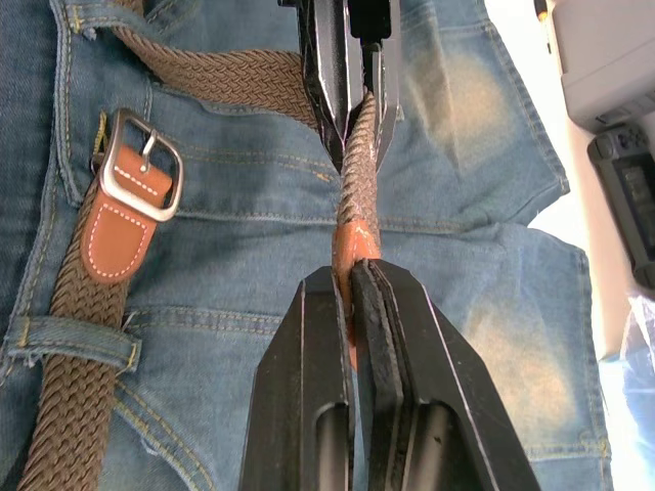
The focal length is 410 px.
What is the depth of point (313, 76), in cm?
12.8
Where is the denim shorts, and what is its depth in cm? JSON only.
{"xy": [472, 169], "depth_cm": 36.0}
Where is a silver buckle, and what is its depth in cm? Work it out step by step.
Pixel: (110, 184)
Opposite edges: (104, 155), (182, 176)
Size in the image = √((182 - 104)² + (176 - 155)²) = 81 px
True size ≈ 3.7 cm
Depth = focal length × true size / size in the image = 410 × 3.7 / 81 = 18.7 cm
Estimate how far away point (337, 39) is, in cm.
12.8
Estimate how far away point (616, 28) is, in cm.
46.8
